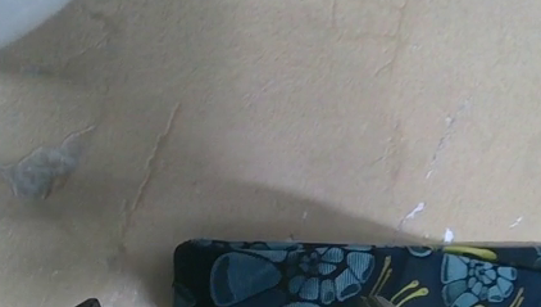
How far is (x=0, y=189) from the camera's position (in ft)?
0.508

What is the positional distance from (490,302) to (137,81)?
164 mm

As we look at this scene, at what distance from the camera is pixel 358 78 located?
196 mm

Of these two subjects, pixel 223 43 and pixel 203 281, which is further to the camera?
pixel 223 43

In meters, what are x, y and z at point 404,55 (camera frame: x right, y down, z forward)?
(0.048, -0.034, 0.202)

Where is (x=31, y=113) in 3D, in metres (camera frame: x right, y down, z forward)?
(-0.067, -0.011, 0.156)

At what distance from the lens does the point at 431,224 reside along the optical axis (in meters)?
0.219

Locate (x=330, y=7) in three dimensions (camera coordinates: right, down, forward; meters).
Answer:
(0.019, -0.047, 0.188)

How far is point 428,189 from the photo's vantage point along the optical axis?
0.215 m

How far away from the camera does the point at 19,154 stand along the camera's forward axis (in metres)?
0.156

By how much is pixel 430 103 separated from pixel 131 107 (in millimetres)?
110

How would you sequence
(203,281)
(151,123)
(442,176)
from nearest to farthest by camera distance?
(203,281) < (151,123) < (442,176)

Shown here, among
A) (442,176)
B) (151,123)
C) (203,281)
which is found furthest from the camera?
(442,176)

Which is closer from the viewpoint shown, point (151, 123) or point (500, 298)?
point (151, 123)

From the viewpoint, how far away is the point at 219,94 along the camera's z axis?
0.580ft

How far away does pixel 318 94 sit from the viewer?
190 millimetres

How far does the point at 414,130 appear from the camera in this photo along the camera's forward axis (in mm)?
208

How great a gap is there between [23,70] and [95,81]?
19 mm

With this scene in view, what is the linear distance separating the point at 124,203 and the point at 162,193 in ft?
0.039

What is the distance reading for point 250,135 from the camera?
183 millimetres

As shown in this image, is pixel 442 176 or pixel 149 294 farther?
pixel 442 176

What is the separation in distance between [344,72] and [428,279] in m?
0.083
